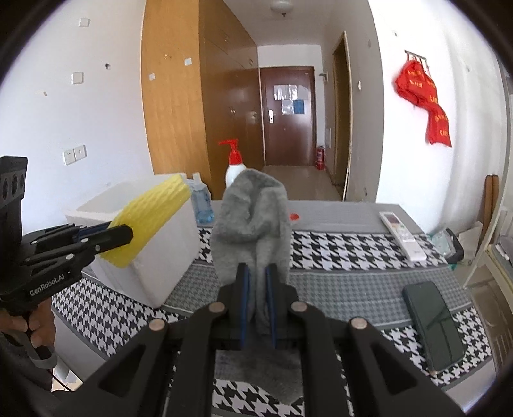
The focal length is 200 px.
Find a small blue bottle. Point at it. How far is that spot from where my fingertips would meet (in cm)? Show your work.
Where the fingertips would meet: pixel (258, 272), depth ≈ 12.9 cm
Small blue bottle: pixel (200, 196), depth ≈ 46.0 cm
Ahead = object depth − fingertip depth = 46.0 − 12.9 = 33.1 cm
Right of the fingertips ≈ -13.7 cm
Down from the fingertips ≈ -9.0 cm
Distance = √(ahead² + right² + down²) = √(33.1² + (-13.7)² + (-9.0)²) = 36.9 cm
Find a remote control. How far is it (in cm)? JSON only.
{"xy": [407, 241], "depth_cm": 32.4}
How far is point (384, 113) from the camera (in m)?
0.930
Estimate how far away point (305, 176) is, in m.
3.166
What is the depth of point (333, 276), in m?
0.301
